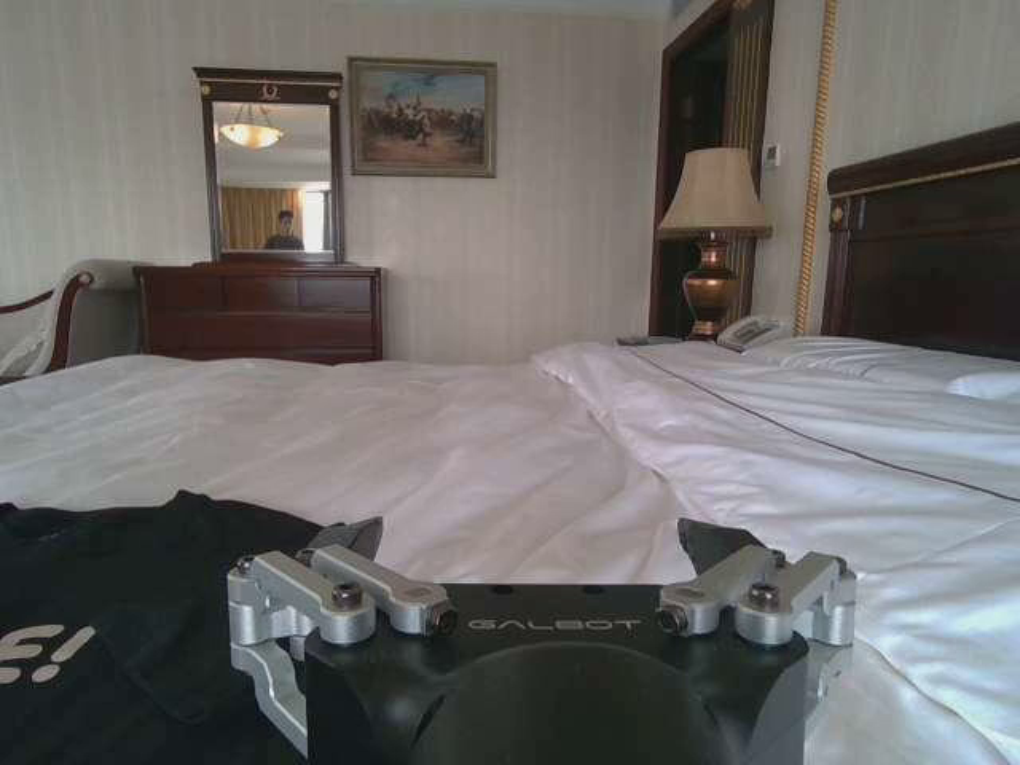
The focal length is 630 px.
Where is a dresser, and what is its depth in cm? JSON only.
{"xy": [258, 311], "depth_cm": 305.8}
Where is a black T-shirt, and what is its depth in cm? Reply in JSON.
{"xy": [96, 612], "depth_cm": 44.4}
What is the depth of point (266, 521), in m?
0.590
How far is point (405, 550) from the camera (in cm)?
56.9
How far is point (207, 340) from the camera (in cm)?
304.6
